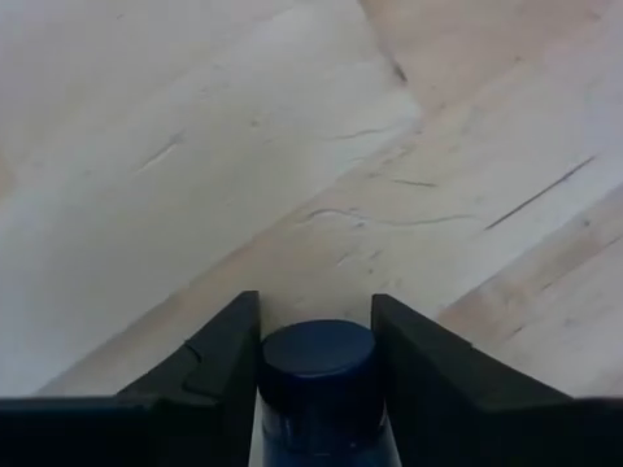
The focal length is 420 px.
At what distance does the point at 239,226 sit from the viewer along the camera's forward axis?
0.113 metres

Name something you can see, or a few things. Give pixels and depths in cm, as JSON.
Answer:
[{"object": "dark blue round cap", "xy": [314, 367], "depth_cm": 8.4}]

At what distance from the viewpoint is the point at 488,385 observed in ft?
0.207

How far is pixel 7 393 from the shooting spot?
0.363ft

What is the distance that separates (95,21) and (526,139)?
117 millimetres

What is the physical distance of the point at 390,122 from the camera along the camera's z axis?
11.4cm

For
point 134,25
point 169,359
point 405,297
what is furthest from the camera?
point 405,297

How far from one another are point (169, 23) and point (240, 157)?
0.118 feet

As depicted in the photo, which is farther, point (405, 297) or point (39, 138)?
point (405, 297)

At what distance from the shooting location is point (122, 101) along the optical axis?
100 mm

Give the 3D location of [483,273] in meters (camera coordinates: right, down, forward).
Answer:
(0.051, 0.012, 0.129)

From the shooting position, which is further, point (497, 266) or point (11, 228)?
point (497, 266)

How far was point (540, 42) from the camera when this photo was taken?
0.384ft

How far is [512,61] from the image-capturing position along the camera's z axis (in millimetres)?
117

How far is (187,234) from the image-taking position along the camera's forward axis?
0.110 m

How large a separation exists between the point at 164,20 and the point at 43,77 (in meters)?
0.032

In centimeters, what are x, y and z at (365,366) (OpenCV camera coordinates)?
(1.1, 2.7, 8.7)
